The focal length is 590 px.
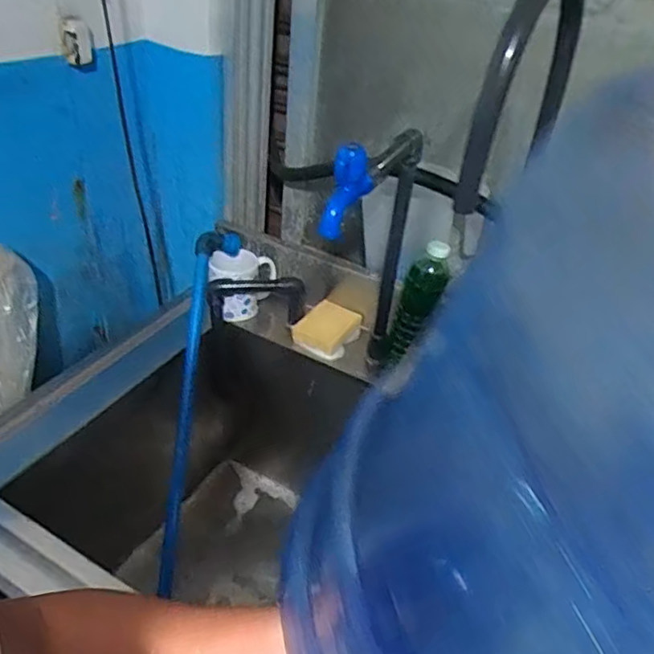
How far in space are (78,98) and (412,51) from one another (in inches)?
20.75

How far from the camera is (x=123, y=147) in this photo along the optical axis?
976 mm

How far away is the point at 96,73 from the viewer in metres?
0.813

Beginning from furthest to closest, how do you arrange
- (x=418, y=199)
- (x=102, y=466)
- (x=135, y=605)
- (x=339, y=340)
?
(x=102, y=466), (x=339, y=340), (x=418, y=199), (x=135, y=605)

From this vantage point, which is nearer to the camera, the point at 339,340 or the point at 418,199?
the point at 418,199

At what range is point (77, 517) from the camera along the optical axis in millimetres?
997

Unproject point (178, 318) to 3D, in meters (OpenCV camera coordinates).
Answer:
(-0.235, -0.013, 0.929)

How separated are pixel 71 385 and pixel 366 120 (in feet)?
2.196

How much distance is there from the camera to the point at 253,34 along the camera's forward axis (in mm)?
903

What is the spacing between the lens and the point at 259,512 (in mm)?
1058

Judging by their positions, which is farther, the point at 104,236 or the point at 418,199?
the point at 104,236

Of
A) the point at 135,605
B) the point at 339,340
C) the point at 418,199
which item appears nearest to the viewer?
the point at 135,605

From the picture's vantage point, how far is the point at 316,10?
910 mm

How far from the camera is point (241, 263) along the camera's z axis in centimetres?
92.0

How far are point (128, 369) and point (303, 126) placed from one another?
53.1 cm

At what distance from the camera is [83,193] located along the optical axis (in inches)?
38.20

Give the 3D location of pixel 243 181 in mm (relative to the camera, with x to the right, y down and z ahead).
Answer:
(-151, -265, 1064)

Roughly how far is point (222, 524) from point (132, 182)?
2.044ft

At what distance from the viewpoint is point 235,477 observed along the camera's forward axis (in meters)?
1.092

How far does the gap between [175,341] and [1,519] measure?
13.19 inches

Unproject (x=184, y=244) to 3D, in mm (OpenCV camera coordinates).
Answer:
(-274, -158, 1123)

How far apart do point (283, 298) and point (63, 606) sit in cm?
66.1

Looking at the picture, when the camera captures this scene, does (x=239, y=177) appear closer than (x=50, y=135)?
No
